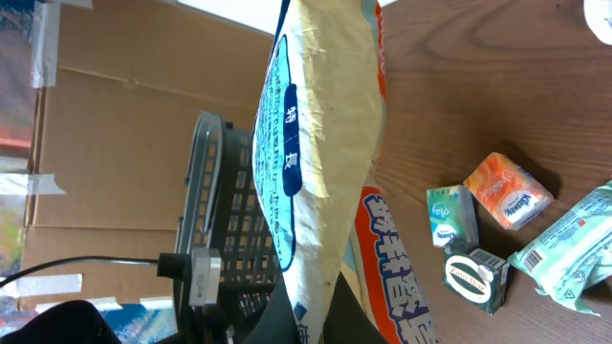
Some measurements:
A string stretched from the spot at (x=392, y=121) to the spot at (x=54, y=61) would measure 814 millimetres.
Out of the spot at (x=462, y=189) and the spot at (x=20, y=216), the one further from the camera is the spot at (x=20, y=216).
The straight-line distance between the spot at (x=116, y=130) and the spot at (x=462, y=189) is 824 millimetres.
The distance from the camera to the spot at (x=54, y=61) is 751 millimetres.
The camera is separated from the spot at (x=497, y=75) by 390 millimetres.
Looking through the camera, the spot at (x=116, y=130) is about 813 millimetres away.
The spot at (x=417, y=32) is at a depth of 522 millimetres.
